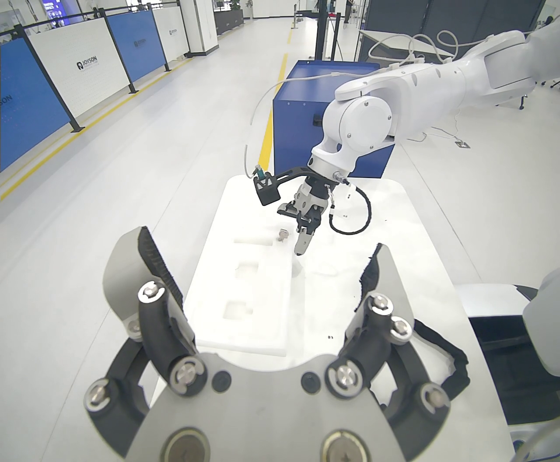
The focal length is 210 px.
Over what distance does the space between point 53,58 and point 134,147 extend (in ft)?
5.07

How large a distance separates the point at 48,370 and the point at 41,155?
8.643 ft

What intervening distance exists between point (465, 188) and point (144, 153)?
9.628 feet

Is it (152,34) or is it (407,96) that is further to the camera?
(152,34)

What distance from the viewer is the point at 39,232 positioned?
1.43 metres

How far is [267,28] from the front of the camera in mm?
6045

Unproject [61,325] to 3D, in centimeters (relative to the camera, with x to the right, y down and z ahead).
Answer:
(-104.7, 45.9, 98.6)

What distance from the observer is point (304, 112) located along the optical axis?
659mm

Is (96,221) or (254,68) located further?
(254,68)

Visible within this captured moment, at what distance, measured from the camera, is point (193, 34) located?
4731 millimetres

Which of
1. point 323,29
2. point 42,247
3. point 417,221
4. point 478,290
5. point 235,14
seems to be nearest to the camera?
point 417,221

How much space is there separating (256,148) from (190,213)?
3.233 feet

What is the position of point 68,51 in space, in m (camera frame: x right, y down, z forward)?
(-2.455, -2.257, 2.260)

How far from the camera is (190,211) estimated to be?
151.8 cm

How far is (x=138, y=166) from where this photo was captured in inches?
75.78

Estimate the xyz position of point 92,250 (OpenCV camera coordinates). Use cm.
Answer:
(-113.0, 10.4, 130.2)

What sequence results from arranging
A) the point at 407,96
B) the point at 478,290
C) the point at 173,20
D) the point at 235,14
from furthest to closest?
the point at 235,14, the point at 173,20, the point at 478,290, the point at 407,96

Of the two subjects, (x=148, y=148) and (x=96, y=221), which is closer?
(x=96, y=221)

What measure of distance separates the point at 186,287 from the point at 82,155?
2.17 m

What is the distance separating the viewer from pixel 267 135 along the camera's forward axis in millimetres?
2193

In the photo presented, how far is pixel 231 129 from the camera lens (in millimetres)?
2317

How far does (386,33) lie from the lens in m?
2.41

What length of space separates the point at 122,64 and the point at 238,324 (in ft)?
15.06
